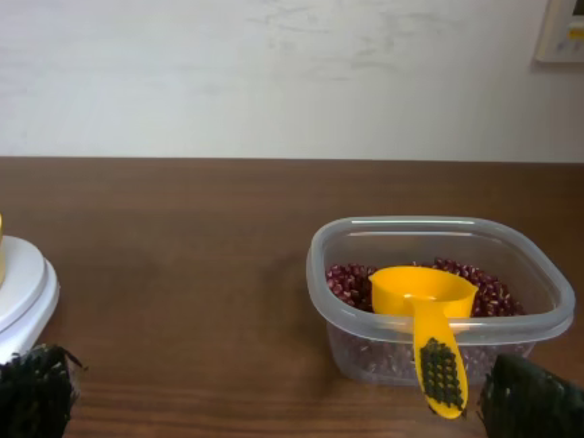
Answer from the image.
Compared with the fingertips, the yellow scoop sits off to the side by 8.5 centimetres to the right.
The fingertips would draw even with the container at column 374, row 240 after a forward move of 22.6 centimetres.
The distance from the camera to the yellow scoop is 25.2 centimetres.
Compared with the jaws, the container at column 374, row 240 is off to the right.
